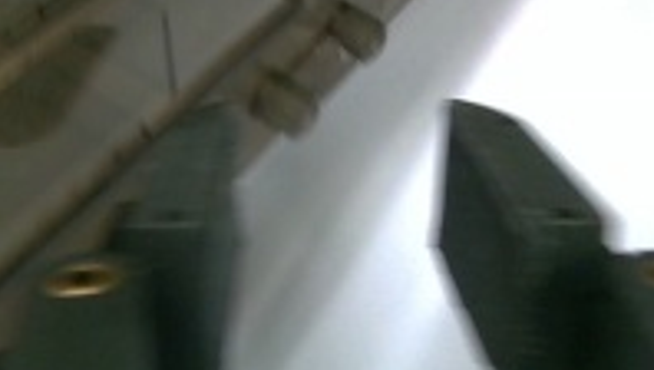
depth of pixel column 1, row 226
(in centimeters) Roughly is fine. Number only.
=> 8
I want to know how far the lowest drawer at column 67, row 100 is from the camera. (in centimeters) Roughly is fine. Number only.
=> 9
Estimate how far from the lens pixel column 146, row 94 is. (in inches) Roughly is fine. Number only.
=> 4
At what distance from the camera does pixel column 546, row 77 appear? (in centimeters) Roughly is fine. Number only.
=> 18
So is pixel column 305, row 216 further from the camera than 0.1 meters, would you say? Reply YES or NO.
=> YES
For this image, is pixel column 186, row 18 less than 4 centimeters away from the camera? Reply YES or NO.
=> NO
